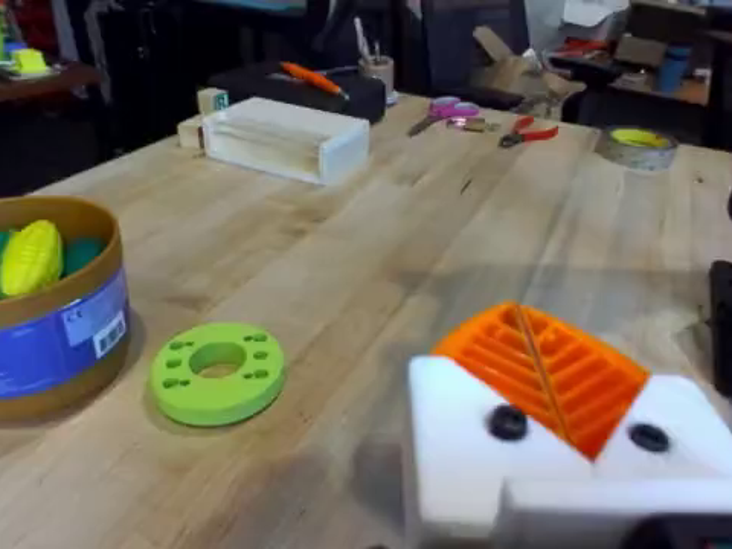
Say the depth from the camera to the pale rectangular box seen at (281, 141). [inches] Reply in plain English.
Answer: From the viewpoint of this photo, the pale rectangular box seen at (281, 141) is 26.8in away.
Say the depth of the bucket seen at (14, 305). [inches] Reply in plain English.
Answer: From the viewpoint of this photo, the bucket seen at (14, 305) is 11.8in away.
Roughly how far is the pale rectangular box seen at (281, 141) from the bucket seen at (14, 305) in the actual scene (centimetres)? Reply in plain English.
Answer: A string stretched from the pale rectangular box seen at (281, 141) to the bucket seen at (14, 305) would measure 42.9cm.
